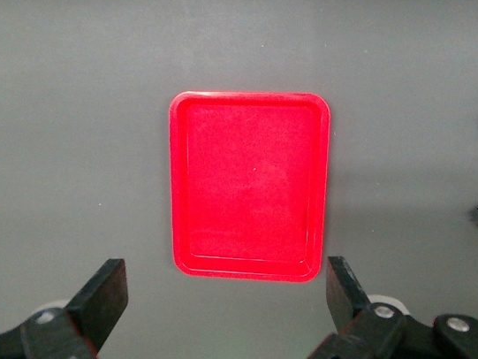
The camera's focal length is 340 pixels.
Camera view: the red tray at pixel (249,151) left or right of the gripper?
Right.
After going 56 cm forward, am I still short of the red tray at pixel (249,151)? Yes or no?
No.
